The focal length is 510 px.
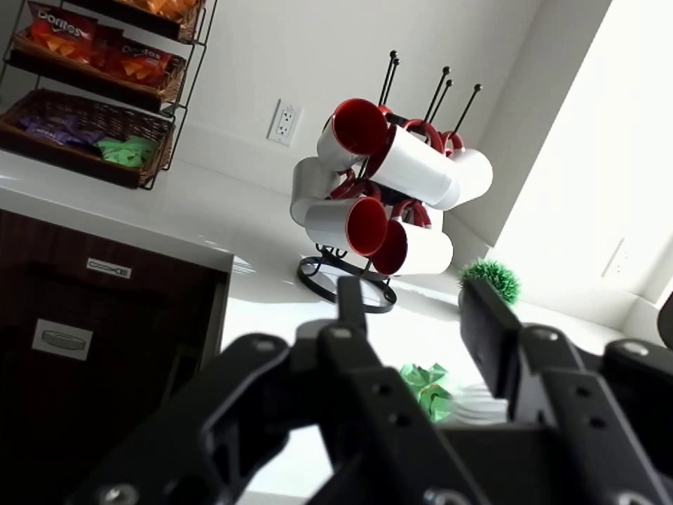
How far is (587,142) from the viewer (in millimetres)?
1228

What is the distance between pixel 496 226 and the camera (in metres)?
1.30

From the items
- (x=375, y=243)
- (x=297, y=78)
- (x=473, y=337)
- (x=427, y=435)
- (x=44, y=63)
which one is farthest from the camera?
(x=297, y=78)

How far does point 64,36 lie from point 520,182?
1067 millimetres

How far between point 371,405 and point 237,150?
144.5 centimetres

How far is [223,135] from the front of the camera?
1452mm

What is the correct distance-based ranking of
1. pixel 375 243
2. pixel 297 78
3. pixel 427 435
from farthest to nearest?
pixel 297 78 → pixel 375 243 → pixel 427 435

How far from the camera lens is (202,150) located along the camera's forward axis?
145.6 centimetres

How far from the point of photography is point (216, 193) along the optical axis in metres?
1.27

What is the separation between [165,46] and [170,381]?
0.93 metres

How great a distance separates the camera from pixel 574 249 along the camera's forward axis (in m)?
1.32

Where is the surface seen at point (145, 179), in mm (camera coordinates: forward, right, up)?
(1085, -408, 155)

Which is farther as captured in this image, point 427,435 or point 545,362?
point 545,362

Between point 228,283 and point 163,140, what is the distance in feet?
1.86

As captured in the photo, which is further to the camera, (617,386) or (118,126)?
(118,126)

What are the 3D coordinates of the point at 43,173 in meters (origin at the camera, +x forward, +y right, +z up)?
(0.961, -0.557, 0.150)

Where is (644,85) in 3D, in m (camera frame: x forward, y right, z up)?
(1.198, 0.698, 0.379)

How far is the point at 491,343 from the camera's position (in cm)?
14.6

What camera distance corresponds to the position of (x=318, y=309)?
82.2 cm

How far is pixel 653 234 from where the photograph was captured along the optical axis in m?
1.34

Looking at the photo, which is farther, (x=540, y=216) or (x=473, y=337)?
(x=540, y=216)

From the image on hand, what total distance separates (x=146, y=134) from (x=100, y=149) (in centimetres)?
14.7

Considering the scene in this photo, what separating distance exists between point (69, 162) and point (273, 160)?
59.4 cm
